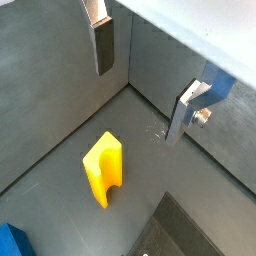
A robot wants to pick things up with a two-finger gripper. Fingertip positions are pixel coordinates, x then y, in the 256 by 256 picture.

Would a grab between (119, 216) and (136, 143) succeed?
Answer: No

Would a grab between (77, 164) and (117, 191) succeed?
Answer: Yes

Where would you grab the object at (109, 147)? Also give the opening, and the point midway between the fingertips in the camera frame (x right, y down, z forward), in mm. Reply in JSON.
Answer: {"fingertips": [[92, 203], [115, 136]], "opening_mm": 87, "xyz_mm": [-29, 42, 232]}

